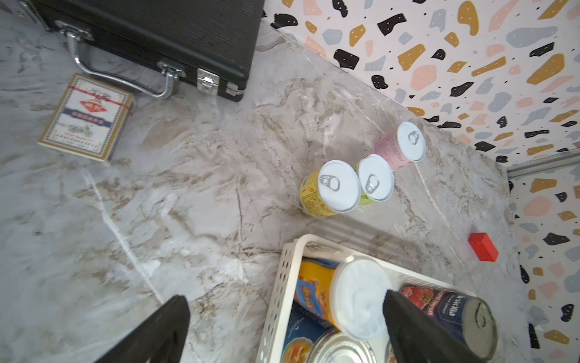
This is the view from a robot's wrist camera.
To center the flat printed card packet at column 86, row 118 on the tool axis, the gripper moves 9.0in left and 2.0in up.
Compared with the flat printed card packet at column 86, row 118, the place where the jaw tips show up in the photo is lower.
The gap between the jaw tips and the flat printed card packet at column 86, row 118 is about 11.7in.
